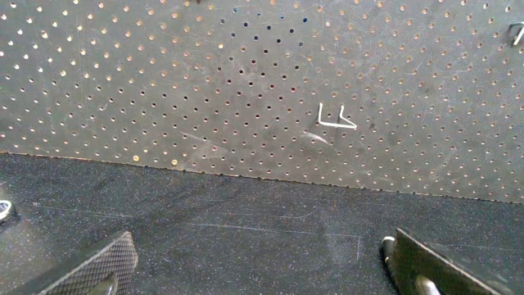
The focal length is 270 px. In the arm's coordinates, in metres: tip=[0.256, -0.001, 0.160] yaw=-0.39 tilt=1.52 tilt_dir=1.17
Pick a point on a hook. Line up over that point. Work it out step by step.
Hook: at (334, 124)
Where the gripper would land: below the picture
Error right in the picture ≈ 0.098 m
Error up in the picture ≈ 0.239 m
Picture right, in the arm's axes = (cos(yaw), sin(yaw)) = (cos(-0.39), sin(-0.39)) = (0.925, -0.380)
Picture up, in the arm's axes = (-sin(yaw), cos(yaw)) = (0.380, 0.925)
Move = error right × picture right + error up × picture up = 0.098 × (0.925, -0.380) + 0.239 × (0.380, 0.925) = (0.181, 0.184) m
Goal = tip + move = (0.256, -0.001) + (0.181, 0.184) = (0.437, 0.183) m
Distance to move = √(0.181² + 0.184²) = 0.258 m
Already lined up (within 0.02 m)? 0.258 ≥ 0.02, so no
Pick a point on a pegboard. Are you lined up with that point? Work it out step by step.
Pegboard: at (262, 82)
Where the gripper would land: below the picture
Error right in the picture ≈ 0.001 m
Error up in the picture ≈ 0.256 m
Picture right, in the arm's axes = (cos(yaw), sin(yaw)) = (cos(-0.39), sin(-0.39)) = (0.925, -0.380)
Picture up, in the arm's axes = (-sin(yaw), cos(yaw)) = (0.380, 0.925)
Move = error right × picture right + error up × picture up = 0.001 × (0.925, -0.380) + 0.256 × (0.380, 0.925) = (0.098, 0.236) m
Goal = tip + move = (0.256, -0.001) + (0.098, 0.236) = (0.354, 0.235) m
Distance to move = √(0.098² + 0.236²) = 0.256 m
Lined up (within 0.02 m)? 0.256 ≥ 0.02, so no
